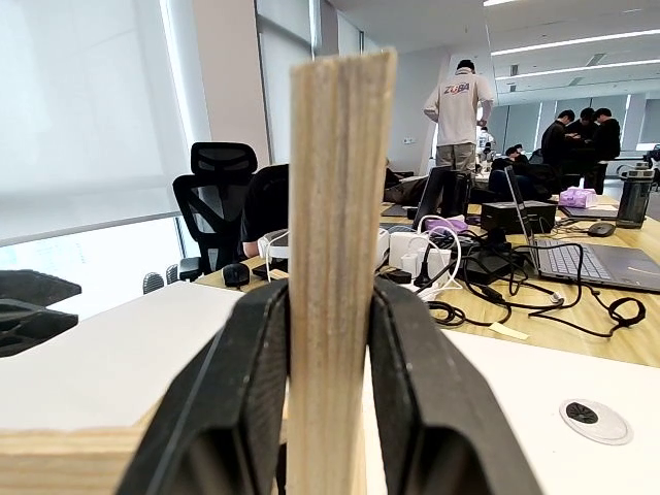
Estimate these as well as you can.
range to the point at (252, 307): 79 millimetres.
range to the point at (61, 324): 164 millimetres.
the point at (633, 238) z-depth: 966 millimetres.
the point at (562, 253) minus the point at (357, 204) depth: 708 millimetres.
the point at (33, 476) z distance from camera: 144 millimetres.
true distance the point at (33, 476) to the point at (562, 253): 975 millimetres.
